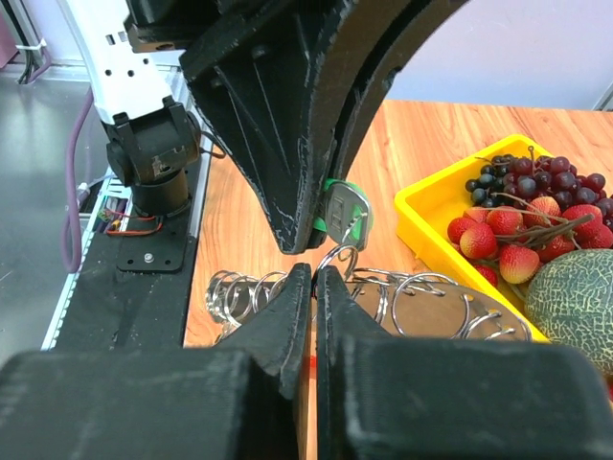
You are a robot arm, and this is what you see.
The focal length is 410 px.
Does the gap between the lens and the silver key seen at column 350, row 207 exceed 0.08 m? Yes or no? Yes.
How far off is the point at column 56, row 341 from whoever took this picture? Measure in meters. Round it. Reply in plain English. It's 0.40 m away.
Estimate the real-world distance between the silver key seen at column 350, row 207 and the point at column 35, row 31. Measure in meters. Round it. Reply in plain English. About 0.72 m.
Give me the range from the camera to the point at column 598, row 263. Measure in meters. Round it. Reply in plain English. Looks like 0.36 m.
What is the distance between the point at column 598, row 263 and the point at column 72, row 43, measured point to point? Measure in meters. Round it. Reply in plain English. Best guess: 0.77 m.
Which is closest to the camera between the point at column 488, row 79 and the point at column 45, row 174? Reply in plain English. It's the point at column 45, row 174.
